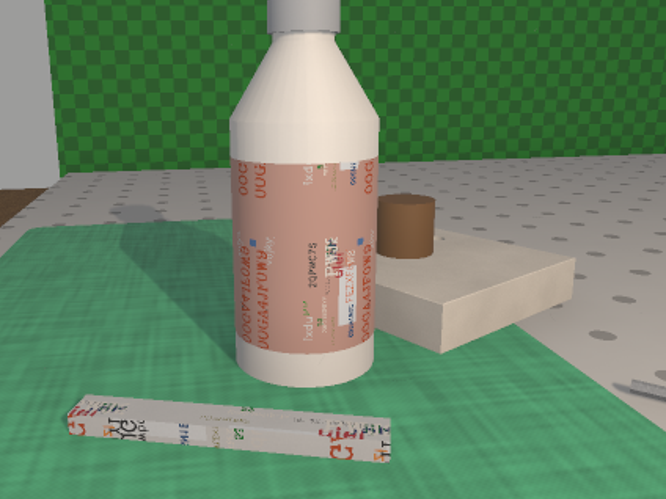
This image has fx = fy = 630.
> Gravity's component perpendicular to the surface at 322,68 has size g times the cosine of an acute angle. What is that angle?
59°
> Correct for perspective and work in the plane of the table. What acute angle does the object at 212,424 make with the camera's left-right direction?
5°
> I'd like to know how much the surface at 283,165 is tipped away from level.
89°
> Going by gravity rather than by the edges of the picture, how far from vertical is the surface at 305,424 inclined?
90°
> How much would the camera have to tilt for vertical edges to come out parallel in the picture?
15°
